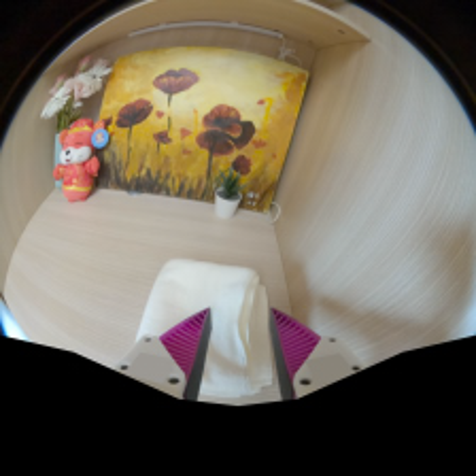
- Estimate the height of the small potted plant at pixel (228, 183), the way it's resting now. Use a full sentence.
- As it sits, the small potted plant at pixel (228, 183) is 0.096m tall.
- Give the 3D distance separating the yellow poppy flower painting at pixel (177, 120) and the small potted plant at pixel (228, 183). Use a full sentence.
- The segment joining the yellow poppy flower painting at pixel (177, 120) and the small potted plant at pixel (228, 183) has a length of 0.190m.
